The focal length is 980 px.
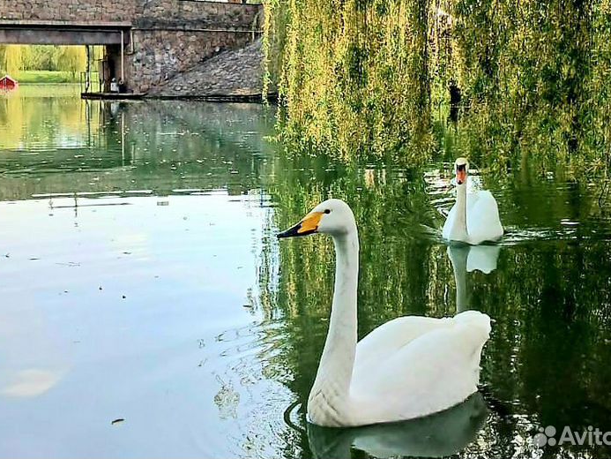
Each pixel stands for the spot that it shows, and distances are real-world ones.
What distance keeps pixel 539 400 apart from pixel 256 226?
5.83 meters

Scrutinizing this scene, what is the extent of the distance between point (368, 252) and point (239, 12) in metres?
38.6

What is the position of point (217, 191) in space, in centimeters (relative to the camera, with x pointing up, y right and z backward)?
(53, -125, -1388)

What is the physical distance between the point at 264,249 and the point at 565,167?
297 cm

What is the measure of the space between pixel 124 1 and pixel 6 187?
31.2m

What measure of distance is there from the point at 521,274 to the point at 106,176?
29.4ft

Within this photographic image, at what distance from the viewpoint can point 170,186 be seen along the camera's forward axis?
14.4 meters

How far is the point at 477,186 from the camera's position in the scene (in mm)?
14092

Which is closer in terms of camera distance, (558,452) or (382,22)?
(558,452)

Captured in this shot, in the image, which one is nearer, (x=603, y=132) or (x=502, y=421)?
(x=502, y=421)

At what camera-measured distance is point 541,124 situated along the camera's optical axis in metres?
7.08

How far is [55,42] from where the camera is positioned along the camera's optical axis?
43.0 metres

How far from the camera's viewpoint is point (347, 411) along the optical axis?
16.6 feet

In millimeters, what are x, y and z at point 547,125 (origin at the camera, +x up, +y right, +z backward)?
(748, 1744, -7059)

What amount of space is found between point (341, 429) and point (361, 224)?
596cm

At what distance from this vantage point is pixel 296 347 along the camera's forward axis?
21.2 feet

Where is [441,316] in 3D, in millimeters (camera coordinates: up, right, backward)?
(-654, 1023, -7371)

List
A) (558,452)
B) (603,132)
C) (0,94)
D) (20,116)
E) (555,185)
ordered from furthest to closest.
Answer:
(0,94) → (20,116) → (555,185) → (603,132) → (558,452)

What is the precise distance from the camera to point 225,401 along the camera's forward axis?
553 centimetres

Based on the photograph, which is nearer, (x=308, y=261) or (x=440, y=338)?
(x=440, y=338)

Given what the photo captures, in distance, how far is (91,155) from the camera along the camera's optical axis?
18954 mm

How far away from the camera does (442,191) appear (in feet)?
43.6

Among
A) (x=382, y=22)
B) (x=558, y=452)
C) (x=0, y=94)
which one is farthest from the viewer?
(x=0, y=94)
